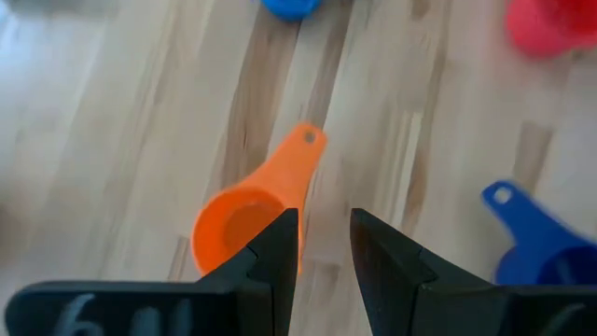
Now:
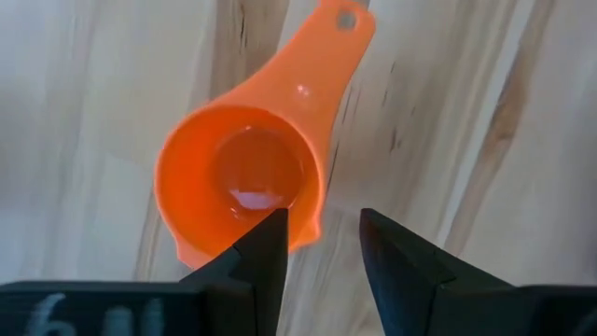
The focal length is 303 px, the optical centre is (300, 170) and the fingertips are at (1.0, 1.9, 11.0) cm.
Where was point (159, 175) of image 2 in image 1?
[194, 233]
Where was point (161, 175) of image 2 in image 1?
[196, 233]
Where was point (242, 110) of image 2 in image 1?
[248, 195]
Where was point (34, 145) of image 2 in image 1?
[91, 218]
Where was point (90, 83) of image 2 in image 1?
[139, 176]
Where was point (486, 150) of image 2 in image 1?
[407, 213]
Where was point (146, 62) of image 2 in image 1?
[179, 163]
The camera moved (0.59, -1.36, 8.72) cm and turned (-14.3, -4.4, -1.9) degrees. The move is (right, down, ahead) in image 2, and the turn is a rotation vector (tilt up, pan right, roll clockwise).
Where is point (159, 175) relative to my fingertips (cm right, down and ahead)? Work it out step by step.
In image 1: (194, 233)
Lens distortion: small
Corrected for the turn = (194, 233) rotated by (14.3, 4.4, 1.9) degrees = (221, 153)
Shift in x = 221 − 159 = 62 px
Pixels from centre = 221 − 300 = -79 px
Depth = (focal length × move right − pixels from centre × move ahead) ÷ shift = (303 × 0.59 − (-79) × 8.72) ÷ 62 = (178.77 − (-688.88)) ÷ 62 = 867.65 ÷ 62 = 14.0 cm
Right of the camera = (x − centre x) × depth ÷ focal length = (159 − 300) × 14.0 ÷ 303 = -6.5 cm
Down from the camera = (y − centre y) × depth ÷ focal length = (175 − 170) × 14.0 ÷ 303 = 0.2 cm
From the fingertips = (right, down, depth) − fingertips = (-6.5, 0.2, 14.0) − (1.0, 1.9, 11.0) = (-7.5, -1.7, 3.0) cm
Would closing now pinch that exact spot? no
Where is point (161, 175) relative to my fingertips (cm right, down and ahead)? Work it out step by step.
In image 1: (196, 233)
Lens distortion: small
Corrected for the turn = (196, 233) rotated by (14.3, 4.4, 1.9) degrees = (222, 153)
Shift in x = 222 − 161 = 61 px
Pixels from centre = 222 − 300 = -78 px
Depth = (focal length × move right − pixels from centre × move ahead) ÷ shift = (303 × 0.59 − (-78) × 8.72) ÷ 61 = (178.77 − (-680.16)) ÷ 61 = 858.93 ÷ 61 = 14.1 cm
Right of the camera = (x − centre x) × depth ÷ focal length = (161 − 300) × 14.1 ÷ 303 = -6.5 cm
Down from the camera = (y − centre y) × depth ÷ focal length = (175 − 170) × 14.1 ÷ 303 = 0.2 cm
From the fingertips = (right, down, depth) − fingertips = (-6.5, 0.2, 14.1) − (1.0, 1.9, 11.0) = (-7.5, -1.7, 3.1) cm
Would closing now pinch that exact spot? no
